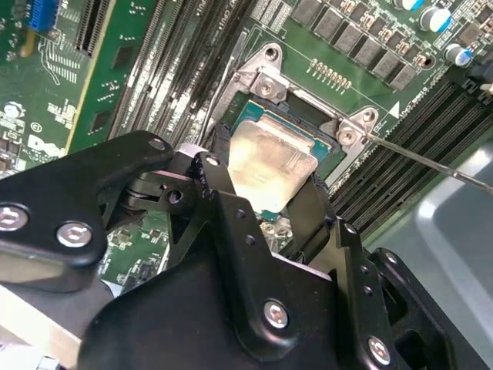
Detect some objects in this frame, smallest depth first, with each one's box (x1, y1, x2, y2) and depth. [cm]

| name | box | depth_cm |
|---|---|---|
| black memory slot | [75, 0, 109, 56] | 11.6 |
| blue and silver capacitor | [419, 6, 452, 33] | 11.6 |
| blue and silver capacitor | [444, 43, 474, 67] | 12.5 |
| green motherboard | [0, 0, 493, 291] | 13.6 |
| thin metal rod | [196, 32, 247, 145] | 15.2 |

